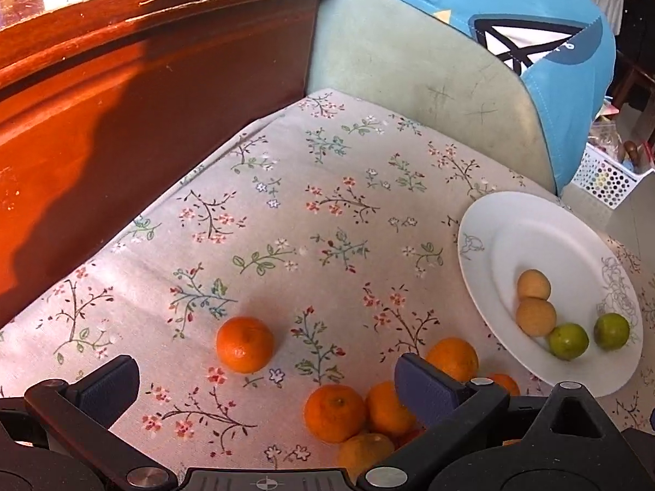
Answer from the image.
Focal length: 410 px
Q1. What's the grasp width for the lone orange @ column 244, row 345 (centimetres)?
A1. 3.3 centimetres, roughly.

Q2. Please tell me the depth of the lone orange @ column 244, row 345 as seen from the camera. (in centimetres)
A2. Estimated at 21.3 centimetres.

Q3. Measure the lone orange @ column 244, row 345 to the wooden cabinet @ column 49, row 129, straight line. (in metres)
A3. Around 0.164 metres, point to point.

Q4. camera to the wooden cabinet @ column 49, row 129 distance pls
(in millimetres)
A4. Approximately 201 millimetres.

